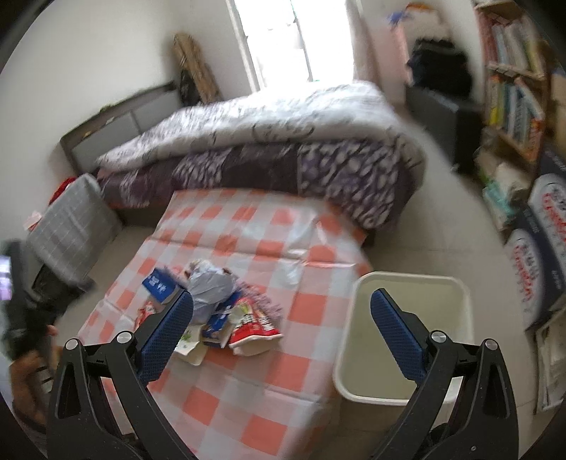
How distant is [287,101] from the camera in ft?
3.887

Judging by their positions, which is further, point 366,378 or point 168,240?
point 168,240

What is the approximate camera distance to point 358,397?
216 mm

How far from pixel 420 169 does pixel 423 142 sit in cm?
106.5

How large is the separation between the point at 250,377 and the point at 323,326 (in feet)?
0.453

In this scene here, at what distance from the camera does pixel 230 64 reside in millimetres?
2090

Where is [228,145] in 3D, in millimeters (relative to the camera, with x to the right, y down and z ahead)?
(-198, -313, 734)

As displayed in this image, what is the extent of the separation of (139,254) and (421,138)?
1878 mm

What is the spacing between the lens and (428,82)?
101.7cm

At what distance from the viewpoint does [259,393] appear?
0.250 metres

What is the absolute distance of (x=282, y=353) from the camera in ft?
0.963

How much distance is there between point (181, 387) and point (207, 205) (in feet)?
1.729

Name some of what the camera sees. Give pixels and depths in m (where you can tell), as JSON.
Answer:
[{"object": "white carton", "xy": [189, 341], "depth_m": 0.303}, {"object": "cream bin", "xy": [367, 348]}, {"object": "blue box", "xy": [159, 285], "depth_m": 0.408}, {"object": "grey checked cover", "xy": [71, 219]}, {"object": "red snack packet", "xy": [253, 324], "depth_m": 0.288}, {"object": "purple patterned quilt", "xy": [283, 148], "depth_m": 0.626}]

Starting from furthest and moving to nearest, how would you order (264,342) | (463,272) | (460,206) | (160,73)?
1. (160,73)
2. (460,206)
3. (463,272)
4. (264,342)

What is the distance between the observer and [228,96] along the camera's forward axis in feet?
7.945

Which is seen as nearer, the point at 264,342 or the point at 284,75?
the point at 264,342

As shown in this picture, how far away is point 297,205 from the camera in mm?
569

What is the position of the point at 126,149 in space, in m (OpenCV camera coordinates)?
(-1.259, -0.667, 1.331)
